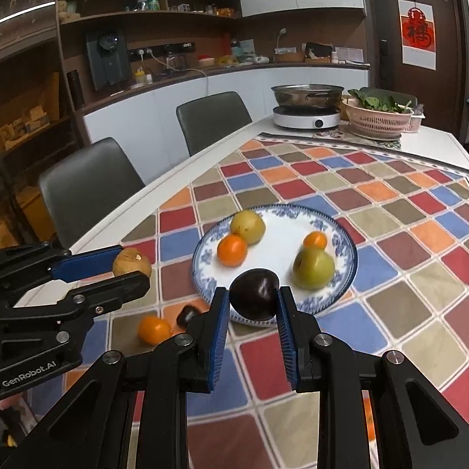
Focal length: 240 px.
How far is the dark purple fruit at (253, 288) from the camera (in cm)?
12.2
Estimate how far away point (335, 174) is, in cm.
49.6
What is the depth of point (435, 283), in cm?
24.6
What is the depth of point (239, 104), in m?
1.005
